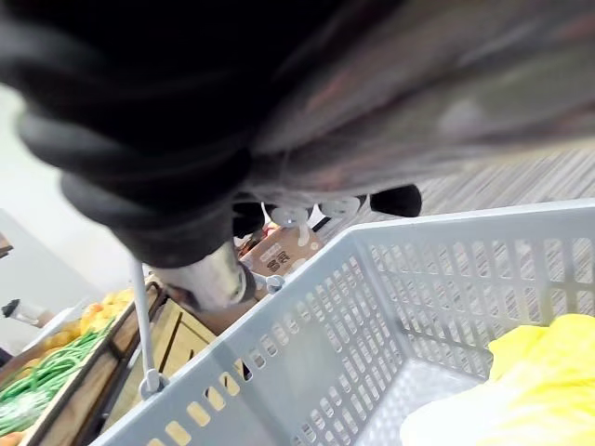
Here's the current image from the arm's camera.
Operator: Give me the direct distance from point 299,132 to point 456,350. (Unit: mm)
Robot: Roughly 324 mm.
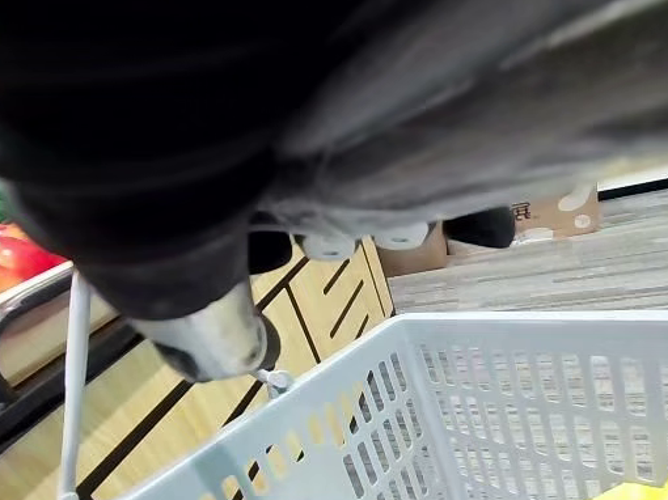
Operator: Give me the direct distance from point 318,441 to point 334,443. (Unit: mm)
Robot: Roughly 13 mm.
